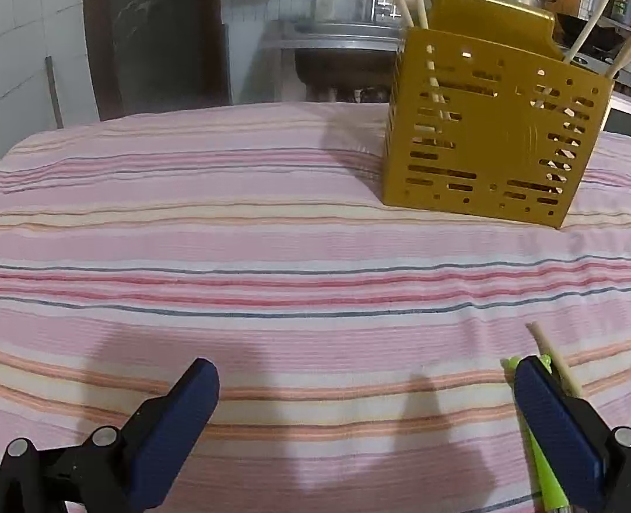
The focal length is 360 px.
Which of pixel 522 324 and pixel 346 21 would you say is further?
pixel 346 21

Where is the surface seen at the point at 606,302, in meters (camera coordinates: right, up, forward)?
(0.191, -0.030, 0.180)

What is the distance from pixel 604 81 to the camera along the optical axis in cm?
16.3

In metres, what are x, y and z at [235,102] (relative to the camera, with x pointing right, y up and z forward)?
(-0.367, 0.673, 1.465)

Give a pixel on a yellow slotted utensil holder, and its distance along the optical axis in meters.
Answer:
[492, 135], 0.211 meters

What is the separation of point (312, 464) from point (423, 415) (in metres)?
0.053

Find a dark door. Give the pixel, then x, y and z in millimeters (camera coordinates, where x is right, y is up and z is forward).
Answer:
[154, 0], at (-715, 1049, 1107)

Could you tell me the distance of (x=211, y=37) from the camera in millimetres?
1258

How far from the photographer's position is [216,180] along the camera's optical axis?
276mm

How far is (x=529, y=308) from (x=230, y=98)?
1.547 metres

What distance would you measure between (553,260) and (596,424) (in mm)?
183

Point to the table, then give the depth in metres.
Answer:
[247, 251], 0.219 metres

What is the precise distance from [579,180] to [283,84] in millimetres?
1008

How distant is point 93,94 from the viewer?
4.372 ft

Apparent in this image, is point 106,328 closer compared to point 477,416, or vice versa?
point 477,416

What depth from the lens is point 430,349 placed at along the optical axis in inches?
6.62

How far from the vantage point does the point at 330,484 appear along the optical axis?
0.122m

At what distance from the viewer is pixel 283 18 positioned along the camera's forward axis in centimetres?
122.1

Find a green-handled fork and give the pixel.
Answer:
(542, 466)

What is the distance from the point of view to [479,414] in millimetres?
140

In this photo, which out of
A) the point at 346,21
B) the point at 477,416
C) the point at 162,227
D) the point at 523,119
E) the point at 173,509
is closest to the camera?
the point at 173,509

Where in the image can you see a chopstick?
(565, 372)
